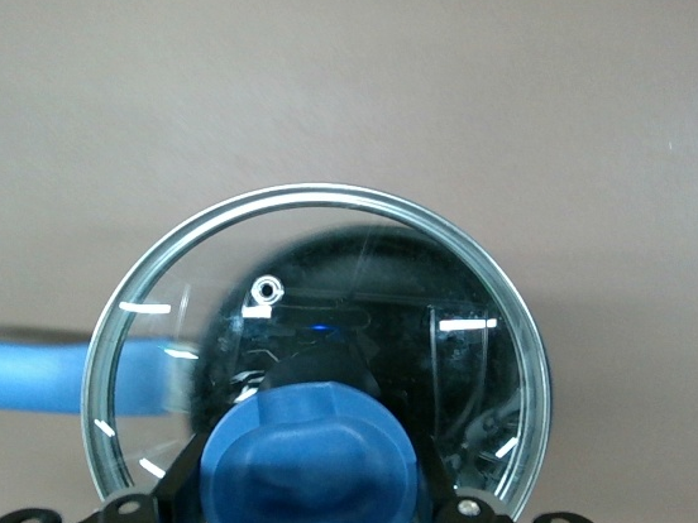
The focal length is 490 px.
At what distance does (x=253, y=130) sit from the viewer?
299 millimetres

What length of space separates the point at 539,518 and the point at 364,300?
3.86 inches

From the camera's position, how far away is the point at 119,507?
110 millimetres

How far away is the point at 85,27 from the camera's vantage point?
291 millimetres

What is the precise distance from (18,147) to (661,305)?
415 millimetres

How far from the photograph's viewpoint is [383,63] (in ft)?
0.978

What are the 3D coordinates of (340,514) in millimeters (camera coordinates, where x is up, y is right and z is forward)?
(-71, -2, 134)

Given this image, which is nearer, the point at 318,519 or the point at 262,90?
the point at 318,519

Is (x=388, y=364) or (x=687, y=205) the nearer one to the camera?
(x=388, y=364)

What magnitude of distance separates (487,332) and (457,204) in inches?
5.33

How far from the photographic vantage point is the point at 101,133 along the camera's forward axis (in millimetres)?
296

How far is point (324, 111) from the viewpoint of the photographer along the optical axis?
0.299 meters

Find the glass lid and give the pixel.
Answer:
[315, 235]

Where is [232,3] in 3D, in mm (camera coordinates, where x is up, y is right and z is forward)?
(154, -70, 292)

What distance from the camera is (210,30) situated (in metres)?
0.293

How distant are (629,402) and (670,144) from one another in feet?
0.549

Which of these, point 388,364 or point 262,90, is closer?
point 388,364

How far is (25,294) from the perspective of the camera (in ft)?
0.989
